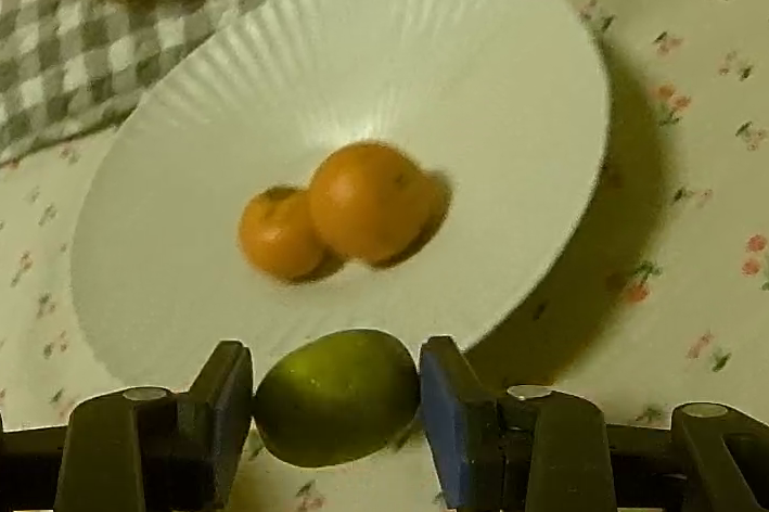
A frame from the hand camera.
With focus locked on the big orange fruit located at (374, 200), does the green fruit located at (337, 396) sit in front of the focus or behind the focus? in front of the focus
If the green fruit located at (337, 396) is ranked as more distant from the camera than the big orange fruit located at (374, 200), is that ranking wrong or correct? wrong
